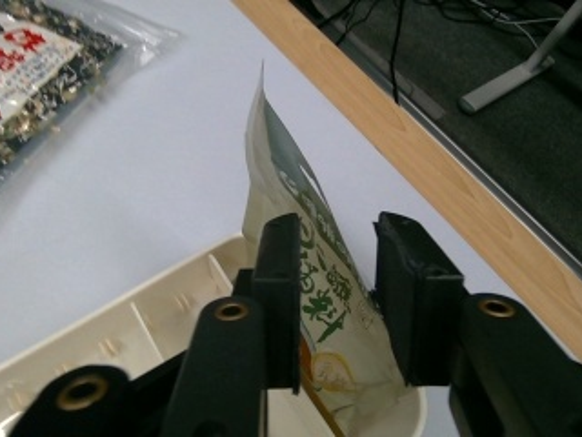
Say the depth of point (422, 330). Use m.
roughly 0.08m

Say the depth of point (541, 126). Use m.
roughly 1.36m

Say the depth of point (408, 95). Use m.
roughly 1.35m

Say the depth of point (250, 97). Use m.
roughly 0.36m

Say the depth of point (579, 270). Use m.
roughly 1.12m

